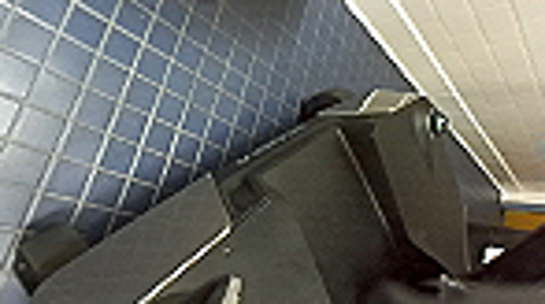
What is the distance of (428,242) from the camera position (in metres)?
0.542

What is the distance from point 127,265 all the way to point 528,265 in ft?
1.346

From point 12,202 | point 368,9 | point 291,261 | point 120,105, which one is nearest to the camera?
point 291,261

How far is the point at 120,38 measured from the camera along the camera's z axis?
51.2 cm

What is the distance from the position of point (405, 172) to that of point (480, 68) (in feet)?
2.479

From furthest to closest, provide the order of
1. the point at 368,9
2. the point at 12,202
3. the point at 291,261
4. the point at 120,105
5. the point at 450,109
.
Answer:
the point at 450,109 → the point at 368,9 → the point at 120,105 → the point at 12,202 → the point at 291,261

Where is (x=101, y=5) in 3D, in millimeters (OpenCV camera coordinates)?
(-253, -217, 497)

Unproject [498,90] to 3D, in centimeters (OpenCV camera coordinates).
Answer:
(77.0, -20.8, 112.8)

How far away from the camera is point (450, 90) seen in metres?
1.174

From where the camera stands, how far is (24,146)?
0.426 metres

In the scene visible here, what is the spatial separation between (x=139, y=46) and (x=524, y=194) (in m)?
2.087

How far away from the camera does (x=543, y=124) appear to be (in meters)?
1.246

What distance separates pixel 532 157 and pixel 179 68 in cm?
161.3

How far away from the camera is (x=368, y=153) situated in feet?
1.641

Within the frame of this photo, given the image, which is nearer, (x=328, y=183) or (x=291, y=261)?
(x=291, y=261)

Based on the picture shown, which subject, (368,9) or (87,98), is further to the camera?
(368,9)

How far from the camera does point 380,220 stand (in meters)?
0.510

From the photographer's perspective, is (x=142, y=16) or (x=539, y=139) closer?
(x=142, y=16)

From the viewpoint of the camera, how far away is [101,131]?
1.605ft

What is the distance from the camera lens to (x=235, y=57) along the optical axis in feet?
2.153

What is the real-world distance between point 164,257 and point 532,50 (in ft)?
3.630

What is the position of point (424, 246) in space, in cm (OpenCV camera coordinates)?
(24.3, 15.1, 52.5)

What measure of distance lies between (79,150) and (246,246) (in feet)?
0.998
